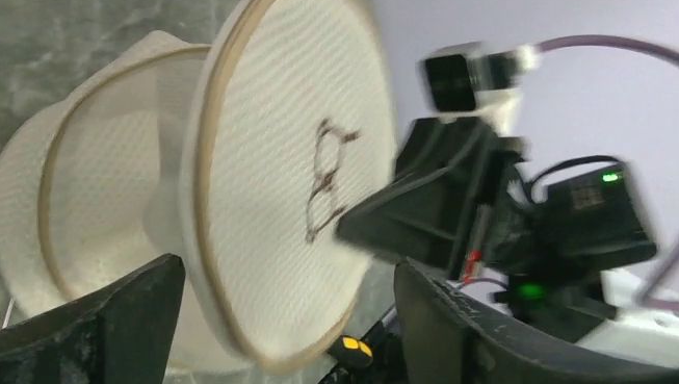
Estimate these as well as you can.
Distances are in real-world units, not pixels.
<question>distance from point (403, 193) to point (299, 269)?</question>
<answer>Roughly 9.1 centimetres</answer>
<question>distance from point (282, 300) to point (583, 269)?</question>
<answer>Roughly 25.6 centimetres</answer>
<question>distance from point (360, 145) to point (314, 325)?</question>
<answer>Roughly 9.0 centimetres</answer>
